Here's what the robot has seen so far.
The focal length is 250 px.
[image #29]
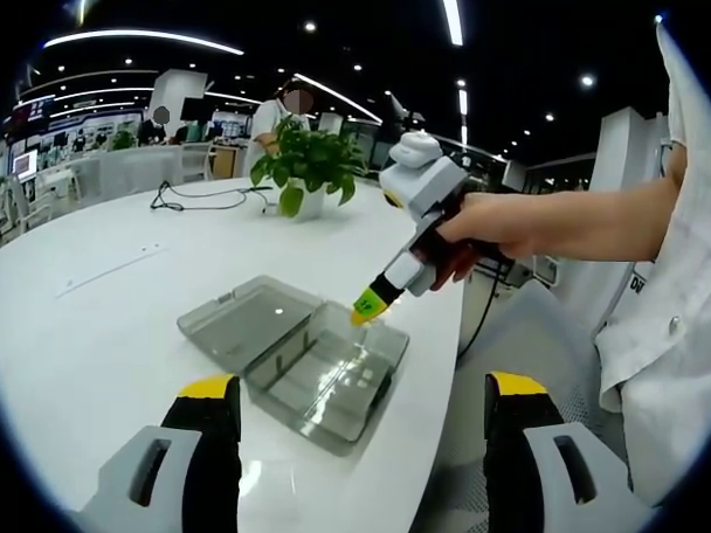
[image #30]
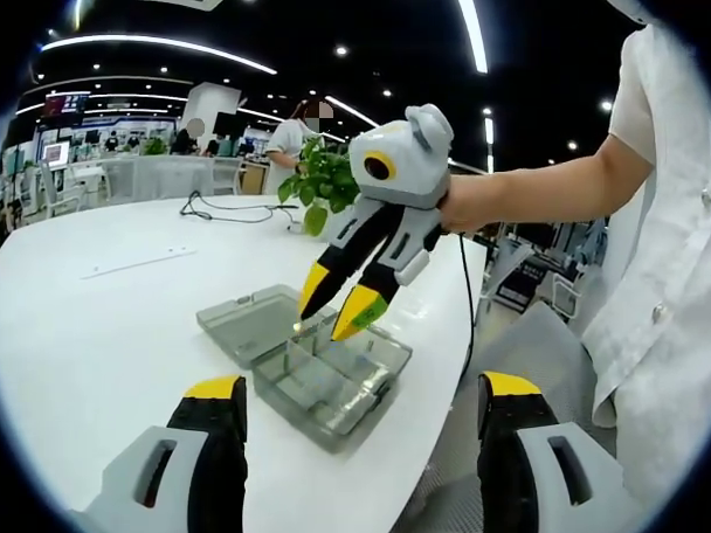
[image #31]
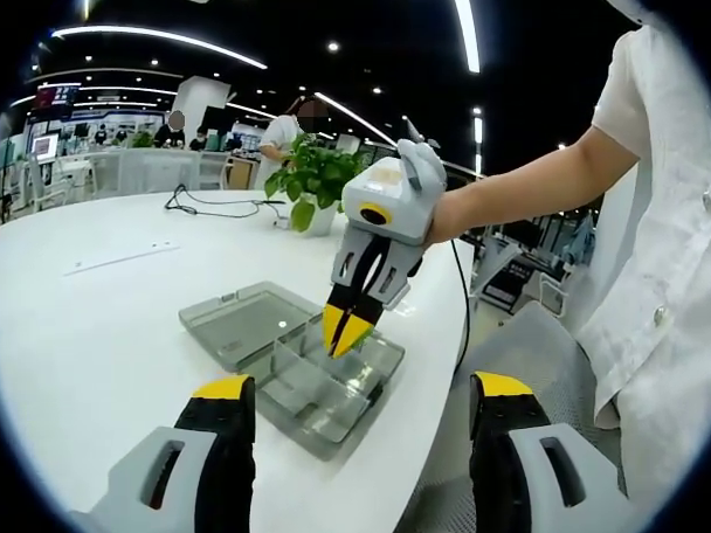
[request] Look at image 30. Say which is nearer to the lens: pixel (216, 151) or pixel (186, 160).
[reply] Pixel (186, 160).
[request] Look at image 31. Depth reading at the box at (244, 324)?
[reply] Approx. 0.9 feet.
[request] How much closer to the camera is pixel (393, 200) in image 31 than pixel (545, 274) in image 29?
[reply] 6.0 feet.
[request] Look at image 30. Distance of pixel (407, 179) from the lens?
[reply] Approx. 0.6 feet.
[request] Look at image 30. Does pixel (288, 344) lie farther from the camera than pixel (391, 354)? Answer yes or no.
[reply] No.
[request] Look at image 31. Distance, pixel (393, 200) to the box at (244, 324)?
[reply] Approx. 0.7 feet.
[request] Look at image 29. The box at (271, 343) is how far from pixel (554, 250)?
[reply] Approx. 1.0 feet.
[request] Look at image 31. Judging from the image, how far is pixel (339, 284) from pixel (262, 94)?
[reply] Approx. 19.8 feet.
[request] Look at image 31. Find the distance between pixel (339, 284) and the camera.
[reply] Approx. 0.8 feet.
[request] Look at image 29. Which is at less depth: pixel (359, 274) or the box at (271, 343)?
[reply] The box at (271, 343).
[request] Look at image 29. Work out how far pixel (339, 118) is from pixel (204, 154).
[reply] Approx. 11.2 feet.
